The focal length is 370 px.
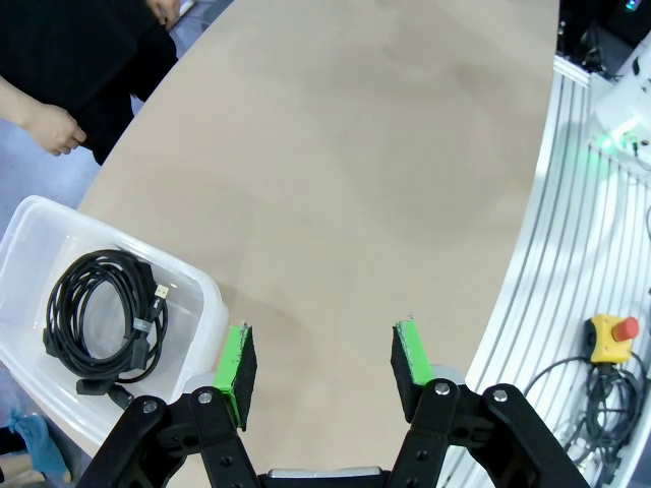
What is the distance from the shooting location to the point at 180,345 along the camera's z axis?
1.366 feet

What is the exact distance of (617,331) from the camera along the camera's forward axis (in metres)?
0.457

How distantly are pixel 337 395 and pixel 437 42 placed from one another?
0.562m

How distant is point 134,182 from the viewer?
0.489 metres

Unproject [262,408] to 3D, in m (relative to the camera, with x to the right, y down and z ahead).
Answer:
(-0.072, 0.184, 0.401)

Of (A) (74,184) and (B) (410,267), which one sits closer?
(B) (410,267)

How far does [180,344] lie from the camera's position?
41.7cm

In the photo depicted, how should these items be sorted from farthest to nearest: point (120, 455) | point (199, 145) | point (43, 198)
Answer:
point (199, 145) > point (43, 198) > point (120, 455)

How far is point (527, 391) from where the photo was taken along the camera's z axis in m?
0.518

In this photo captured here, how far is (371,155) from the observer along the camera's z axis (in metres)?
0.478

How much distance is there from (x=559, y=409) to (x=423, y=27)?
0.702 meters

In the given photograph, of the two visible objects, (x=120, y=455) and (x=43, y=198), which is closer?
(x=120, y=455)

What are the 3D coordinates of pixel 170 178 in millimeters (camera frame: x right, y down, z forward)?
(-218, -102, 486)

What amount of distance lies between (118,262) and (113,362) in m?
0.117

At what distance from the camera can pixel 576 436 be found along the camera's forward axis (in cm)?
46.2

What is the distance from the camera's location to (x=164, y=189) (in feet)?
1.579

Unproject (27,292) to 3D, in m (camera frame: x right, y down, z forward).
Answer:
(-0.428, 0.060, 0.407)

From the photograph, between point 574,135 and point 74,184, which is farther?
point 74,184

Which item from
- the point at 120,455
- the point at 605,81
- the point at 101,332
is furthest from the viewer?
the point at 605,81

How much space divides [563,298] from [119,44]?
100.9cm

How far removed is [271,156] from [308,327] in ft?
0.765

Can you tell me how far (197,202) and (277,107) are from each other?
17.9 centimetres

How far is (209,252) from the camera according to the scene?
454 mm
